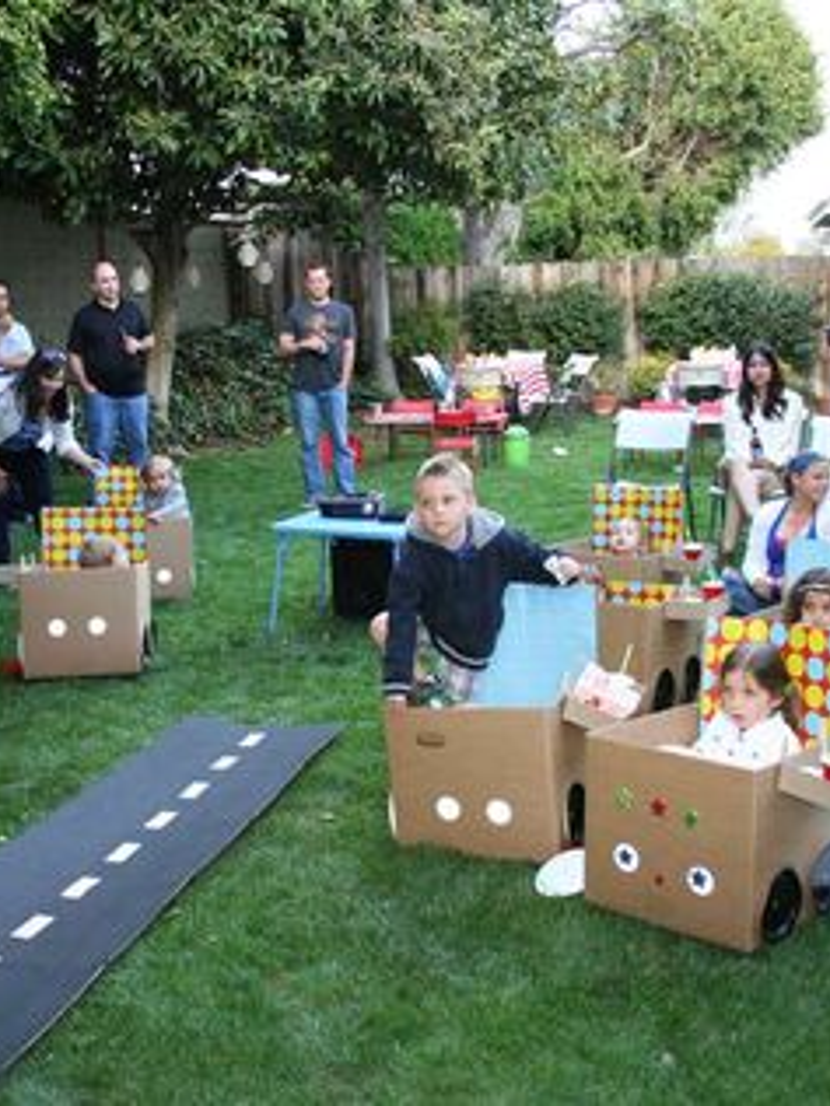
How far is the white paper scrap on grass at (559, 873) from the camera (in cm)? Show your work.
Edge pixels: (533, 878), (585, 878)
Actual size ≈ 15.3 cm
Size in the image = 585 − 533 = 52 px
Focal length ≈ 1380 px
Depth = focal length × actual size ÷ size in the image = 1380 × 15.3 ÷ 52 = 406.0 cm
